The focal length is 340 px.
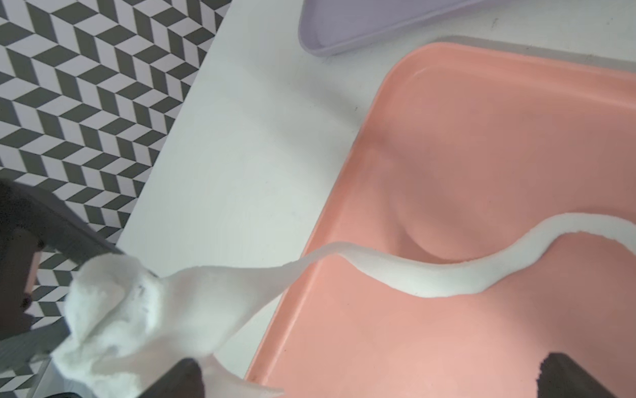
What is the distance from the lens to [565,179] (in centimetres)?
14.0

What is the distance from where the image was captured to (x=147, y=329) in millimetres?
109

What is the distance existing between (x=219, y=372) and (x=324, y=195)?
140 millimetres

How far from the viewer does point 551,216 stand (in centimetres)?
14.1

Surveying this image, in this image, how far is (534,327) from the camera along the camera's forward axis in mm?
138

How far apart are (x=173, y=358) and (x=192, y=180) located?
292 mm

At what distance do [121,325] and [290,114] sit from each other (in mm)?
206

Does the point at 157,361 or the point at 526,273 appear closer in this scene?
the point at 157,361

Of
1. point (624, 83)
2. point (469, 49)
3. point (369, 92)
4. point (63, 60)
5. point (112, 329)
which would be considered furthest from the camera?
point (63, 60)

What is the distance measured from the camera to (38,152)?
0.441 metres

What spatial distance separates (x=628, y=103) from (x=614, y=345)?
8.9 cm

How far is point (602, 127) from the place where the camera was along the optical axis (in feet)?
0.439

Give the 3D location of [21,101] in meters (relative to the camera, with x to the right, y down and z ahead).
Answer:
(-0.338, -0.106, 0.408)

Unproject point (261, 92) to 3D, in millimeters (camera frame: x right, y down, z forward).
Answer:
(-52, -96, 326)

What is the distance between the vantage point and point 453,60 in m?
0.184

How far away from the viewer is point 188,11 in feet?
1.478

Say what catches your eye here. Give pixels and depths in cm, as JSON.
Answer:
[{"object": "dough", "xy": [444, 277], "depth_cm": 16.5}]

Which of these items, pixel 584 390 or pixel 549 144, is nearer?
pixel 584 390
